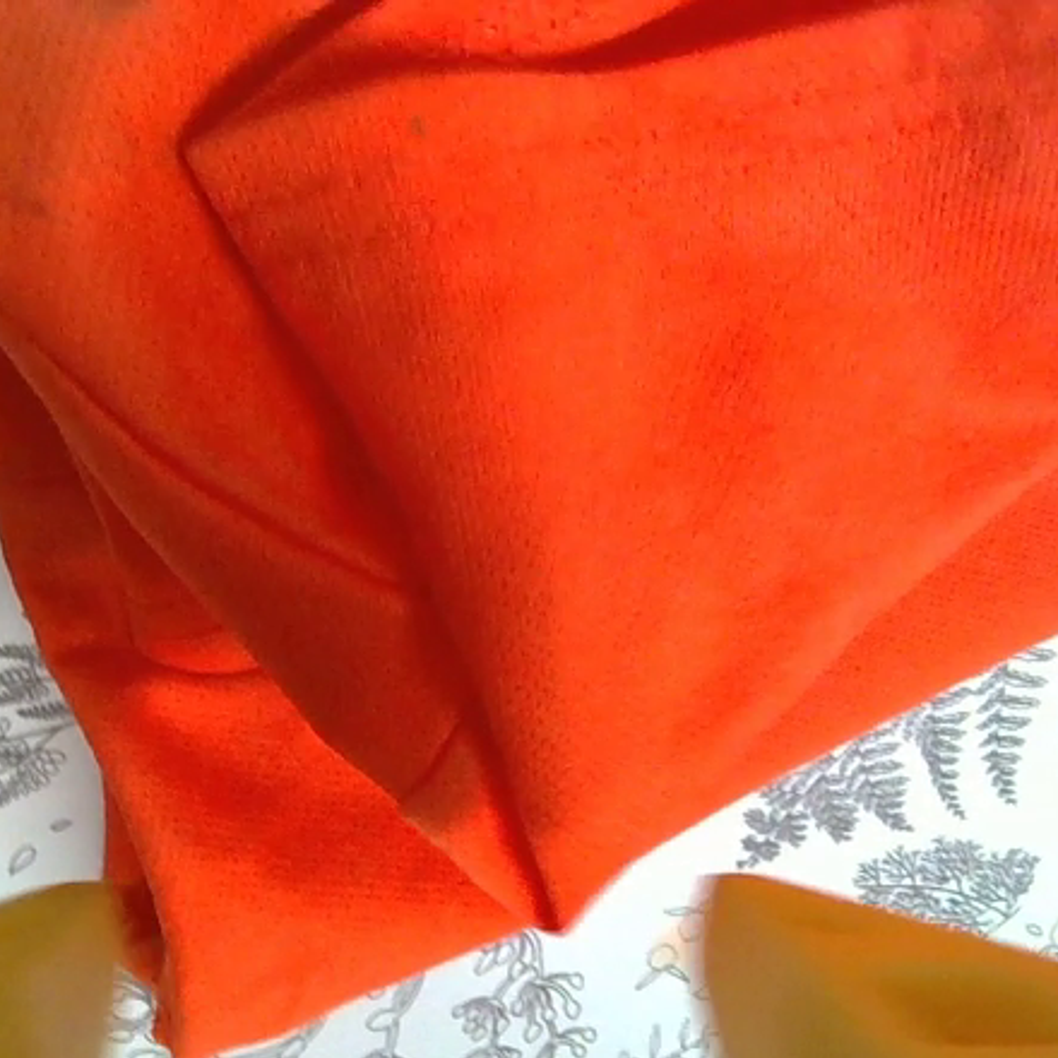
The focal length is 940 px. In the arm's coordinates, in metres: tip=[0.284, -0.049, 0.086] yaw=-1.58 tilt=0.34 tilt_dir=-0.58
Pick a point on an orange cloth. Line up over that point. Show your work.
Orange cloth: pixel (378, 542)
Spot straight below the gripper: (341, 747)
Error right in the picture ≈ 0.001 m
Error up in the picture ≈ 0.036 m
Picture right, in the arm's axes = (cos(yaw), sin(yaw)) = (cos(-1.58), sin(-1.58)) = (-0.009, -1.000)
Picture up, in the arm's axes = (-sin(yaw), cos(yaw)) = (1.000, -0.009)
Move = error right × picture right + error up × picture up = 0.001 × (-0.009, -1.000) + 0.036 × (1.000, -0.009) = (0.036, -0.001) m
Goal = tip + move = (0.284, -0.049) + (0.036, -0.001) = (0.320, -0.050) m
Distance to move = √(0.036² + (-0.001)²) = 0.036 m
Already lined up (within 0.02 m)? 0.036 ≥ 0.02, so no
